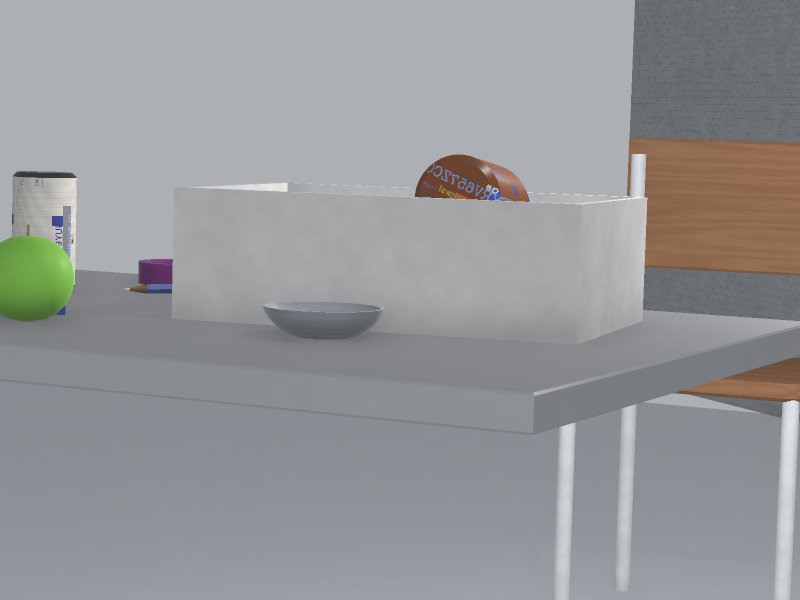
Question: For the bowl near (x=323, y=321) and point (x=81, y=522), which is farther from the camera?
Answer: point (x=81, y=522)

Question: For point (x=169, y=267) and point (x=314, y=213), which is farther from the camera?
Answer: point (x=169, y=267)

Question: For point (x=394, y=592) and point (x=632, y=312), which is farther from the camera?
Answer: point (x=394, y=592)

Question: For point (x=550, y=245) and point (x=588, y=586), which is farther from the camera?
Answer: point (x=588, y=586)

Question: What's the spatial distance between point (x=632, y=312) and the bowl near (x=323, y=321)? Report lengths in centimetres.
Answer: 38

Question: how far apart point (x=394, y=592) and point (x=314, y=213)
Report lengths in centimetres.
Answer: 210

